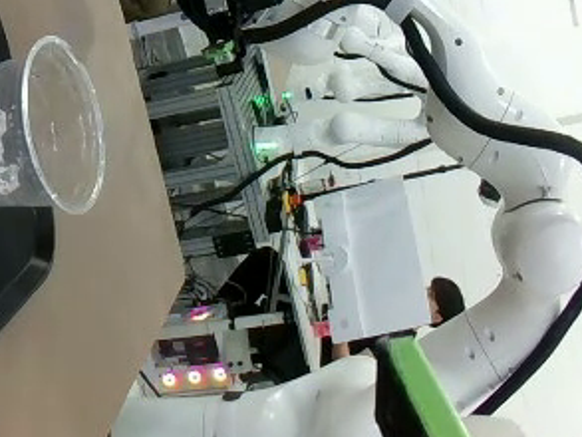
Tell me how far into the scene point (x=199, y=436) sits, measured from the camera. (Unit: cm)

91.2 cm

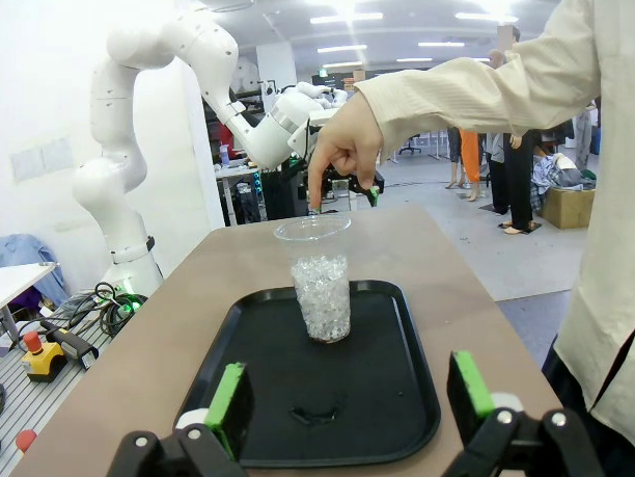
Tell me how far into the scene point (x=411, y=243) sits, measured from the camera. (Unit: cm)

71.1 cm

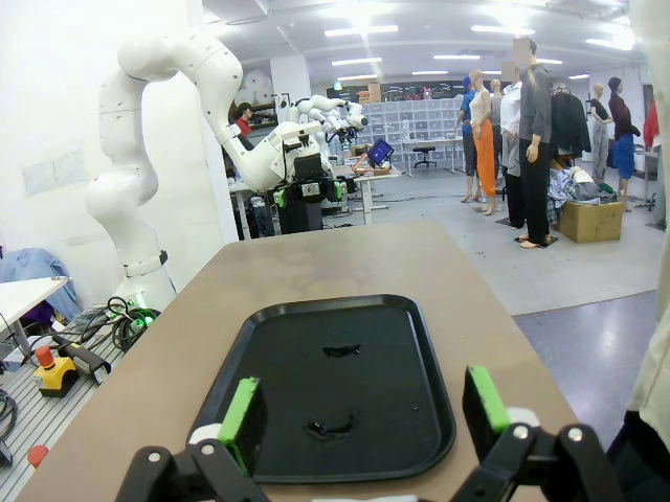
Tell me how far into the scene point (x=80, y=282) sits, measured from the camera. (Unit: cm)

219.8 cm

